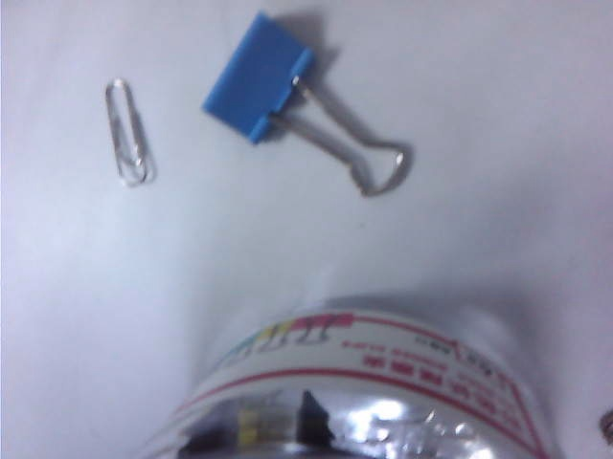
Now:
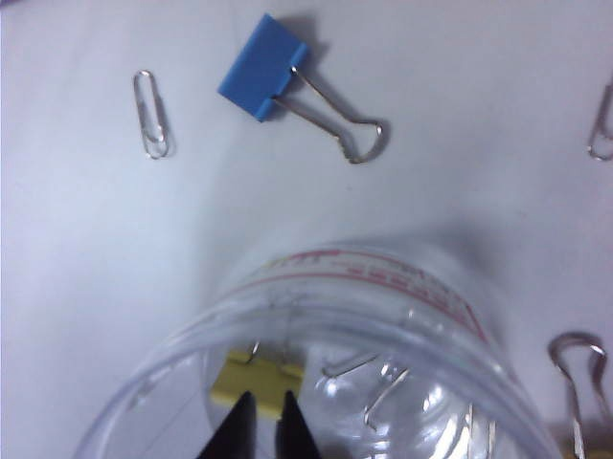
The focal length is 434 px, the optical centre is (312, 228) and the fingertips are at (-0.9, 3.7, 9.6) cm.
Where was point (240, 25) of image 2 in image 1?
[234, 28]
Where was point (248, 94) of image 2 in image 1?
[240, 111]
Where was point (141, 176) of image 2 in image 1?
[115, 205]
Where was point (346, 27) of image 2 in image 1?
[359, 29]
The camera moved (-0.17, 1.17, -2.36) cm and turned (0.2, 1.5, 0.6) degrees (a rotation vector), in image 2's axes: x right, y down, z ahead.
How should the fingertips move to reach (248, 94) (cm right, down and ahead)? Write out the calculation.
Same point in image 1: (240, 111)
Lens distortion: small
With the camera's turn undone = (240, 111) rotated by (-0.2, -1.5, -0.6) degrees = (227, 113)
Shift in x = 227 - 248 = -21 px
Pixels from centre = 227 - 312 = -85 px
Depth = (focal length × move right - pixels from centre × move ahead) / shift = (434 × (-0.17) - (-85) × (-2.36)) / (-21) = (-73.78 - 200.6) / (-21) = -274.38 / (-21) = 13.1 cm
Right of the camera = (x - centre x) × depth / focal length = (248 - 312) × 13.1 / 434 = -1.9 cm
Down from the camera = (y - centre y) × depth / focal length = (94 - 228) × 13.1 / 434 = -4.0 cm
From the fingertips = (right, down, depth) - fingertips = (-1.9, -4.0, 13.1) - (-0.9, 3.7, 9.6) = (-1.0, -7.7, 3.5) cm
Between the fingers? no
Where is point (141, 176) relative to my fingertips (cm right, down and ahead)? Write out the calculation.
Same point in image 1: (115, 205)
Lens distortion: small
With the camera's turn undone = (115, 205) rotated by (-0.2, -1.5, -0.6) degrees = (101, 208)
Shift in x = 101 - 141 = -40 px
Pixels from centre = 101 - 312 = -211 px
Depth = (focal length × move right - pixels from centre × move ahead) / shift = (434 × (-0.17) - (-211) × (-2.36)) / (-40) = (-73.78 - 497.96) / (-40) = -571.74 / (-40) = 14.3 cm
Right of the camera = (x - centre x) × depth / focal length = (141 - 312) × 14.3 / 434 = -5.6 cm
Down from the camera = (y - centre y) × depth / focal length = (176 - 228) × 14.3 / 434 = -1.7 cm
From the fingertips = (right, down, depth) - fingertips = (-5.6, -1.7, 14.3) - (-0.9, 3.7, 9.6) = (-4.7, -5.4, 4.7) cm
Between the fingers? no
